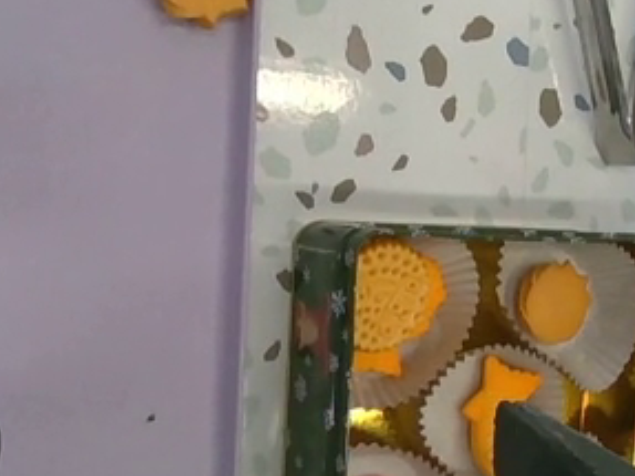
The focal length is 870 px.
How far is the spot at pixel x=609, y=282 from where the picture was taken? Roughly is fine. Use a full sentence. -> The spot at pixel x=609, y=282 appears at a camera distance of 43 centimeters.
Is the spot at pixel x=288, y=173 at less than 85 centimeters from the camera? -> Yes.
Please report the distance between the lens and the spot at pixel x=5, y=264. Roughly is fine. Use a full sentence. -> The z-distance from the camera to the spot at pixel x=5, y=264 is 32 centimeters.
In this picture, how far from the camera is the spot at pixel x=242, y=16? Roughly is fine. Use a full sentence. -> Seen from the camera, the spot at pixel x=242, y=16 lies at a depth of 36 centimeters.
